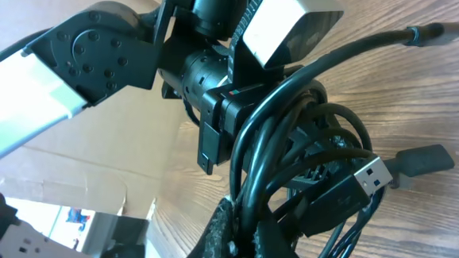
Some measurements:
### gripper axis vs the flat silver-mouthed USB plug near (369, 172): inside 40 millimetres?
No

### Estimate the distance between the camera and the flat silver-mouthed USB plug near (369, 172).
139 millimetres

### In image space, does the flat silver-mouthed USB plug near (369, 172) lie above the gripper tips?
Yes

